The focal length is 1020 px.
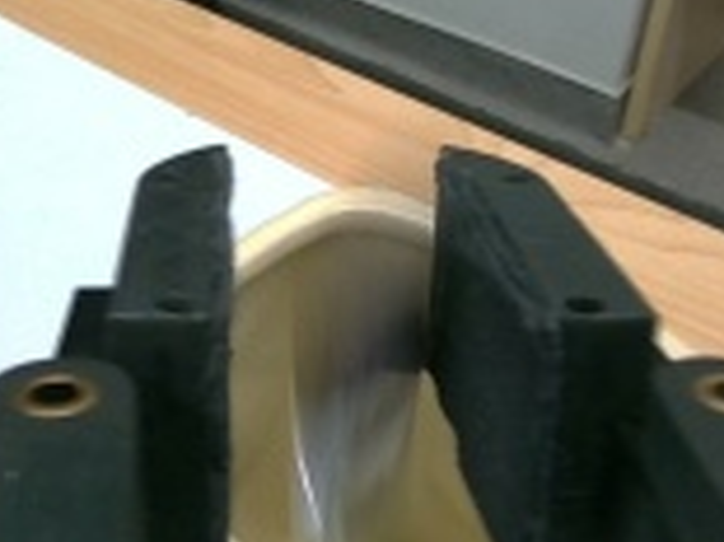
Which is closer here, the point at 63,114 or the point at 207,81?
the point at 63,114

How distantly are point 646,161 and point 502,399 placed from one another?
1.460 meters

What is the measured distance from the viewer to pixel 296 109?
0.438 metres

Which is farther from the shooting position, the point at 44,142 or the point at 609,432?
the point at 44,142

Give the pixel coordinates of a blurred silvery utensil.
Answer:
(362, 474)

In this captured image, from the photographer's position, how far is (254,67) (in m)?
0.464

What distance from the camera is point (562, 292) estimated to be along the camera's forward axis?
0.080m

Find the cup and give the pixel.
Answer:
[301, 385]

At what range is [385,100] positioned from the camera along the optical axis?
0.447 metres

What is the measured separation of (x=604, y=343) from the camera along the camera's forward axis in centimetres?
7.6

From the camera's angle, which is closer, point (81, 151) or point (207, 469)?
point (207, 469)

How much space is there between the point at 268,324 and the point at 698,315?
0.215 m

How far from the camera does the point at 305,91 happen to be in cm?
45.0

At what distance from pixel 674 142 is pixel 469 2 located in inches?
14.25

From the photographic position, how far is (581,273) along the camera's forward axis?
83mm

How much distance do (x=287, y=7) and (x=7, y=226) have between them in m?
1.426

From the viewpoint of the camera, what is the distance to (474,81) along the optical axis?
157.5cm

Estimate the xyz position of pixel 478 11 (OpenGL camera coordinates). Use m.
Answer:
(0.172, 0.389, -1.519)

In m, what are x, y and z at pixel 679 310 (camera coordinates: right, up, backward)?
(0.105, -0.012, -0.358)
